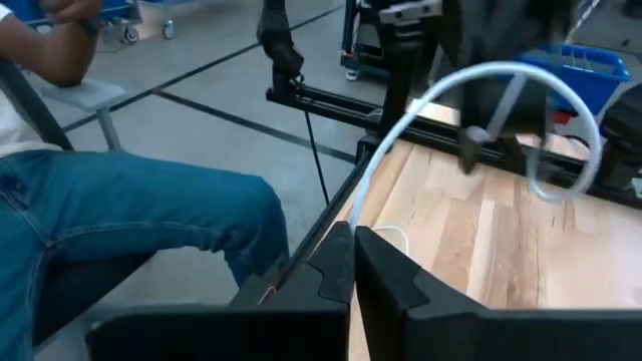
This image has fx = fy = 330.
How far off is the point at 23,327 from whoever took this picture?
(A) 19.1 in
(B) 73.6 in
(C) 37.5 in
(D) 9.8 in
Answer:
A
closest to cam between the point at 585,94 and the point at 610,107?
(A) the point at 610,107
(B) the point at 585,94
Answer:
A
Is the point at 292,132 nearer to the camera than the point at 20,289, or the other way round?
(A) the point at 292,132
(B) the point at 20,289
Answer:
B
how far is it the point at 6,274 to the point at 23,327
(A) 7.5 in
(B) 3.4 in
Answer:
B
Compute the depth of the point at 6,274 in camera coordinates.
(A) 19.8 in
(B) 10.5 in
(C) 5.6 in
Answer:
A
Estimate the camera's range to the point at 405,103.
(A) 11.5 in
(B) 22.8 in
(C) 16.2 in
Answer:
B
